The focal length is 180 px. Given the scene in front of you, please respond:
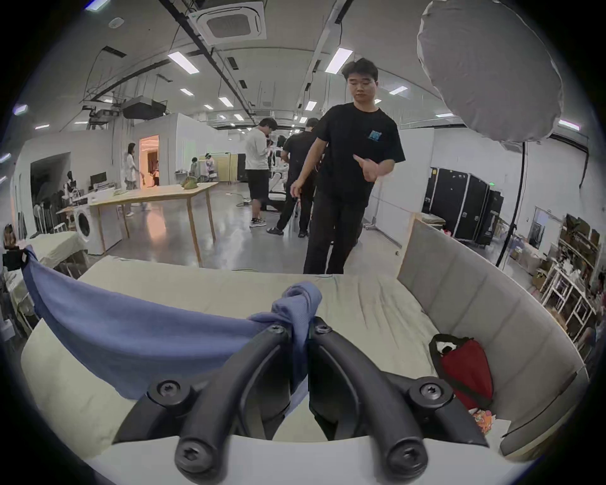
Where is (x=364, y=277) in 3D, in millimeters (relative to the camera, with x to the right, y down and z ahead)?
(329, 186, 910)

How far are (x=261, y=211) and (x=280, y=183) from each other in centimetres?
72.5

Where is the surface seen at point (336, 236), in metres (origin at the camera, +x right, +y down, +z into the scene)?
(0.228, -0.040, 1.218)

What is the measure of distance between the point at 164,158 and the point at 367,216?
6.992m

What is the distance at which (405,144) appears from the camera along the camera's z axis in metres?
2.115

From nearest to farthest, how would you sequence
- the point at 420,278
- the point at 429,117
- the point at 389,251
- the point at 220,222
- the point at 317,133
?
the point at 420,278 < the point at 317,133 < the point at 389,251 < the point at 220,222 < the point at 429,117

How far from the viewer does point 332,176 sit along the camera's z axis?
103.6cm

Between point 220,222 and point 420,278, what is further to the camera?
point 220,222

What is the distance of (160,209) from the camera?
3560 mm

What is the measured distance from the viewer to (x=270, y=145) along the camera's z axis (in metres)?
2.206

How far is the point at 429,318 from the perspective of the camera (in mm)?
609

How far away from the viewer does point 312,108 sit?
18.098 feet

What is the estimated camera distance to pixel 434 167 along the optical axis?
3.130m

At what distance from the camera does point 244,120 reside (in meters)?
6.072

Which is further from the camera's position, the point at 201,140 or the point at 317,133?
the point at 201,140

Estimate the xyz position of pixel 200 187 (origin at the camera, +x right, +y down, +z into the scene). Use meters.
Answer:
(-1.093, -0.593, 1.655)

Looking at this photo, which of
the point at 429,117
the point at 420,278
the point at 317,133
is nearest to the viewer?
the point at 420,278

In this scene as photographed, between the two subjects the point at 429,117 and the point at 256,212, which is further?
the point at 429,117

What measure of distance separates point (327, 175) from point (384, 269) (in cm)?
132.6

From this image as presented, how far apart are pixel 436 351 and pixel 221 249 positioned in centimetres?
214.8

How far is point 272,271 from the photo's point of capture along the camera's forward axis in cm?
168.1

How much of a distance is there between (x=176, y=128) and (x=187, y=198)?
5.800m

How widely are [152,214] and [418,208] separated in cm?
509.4
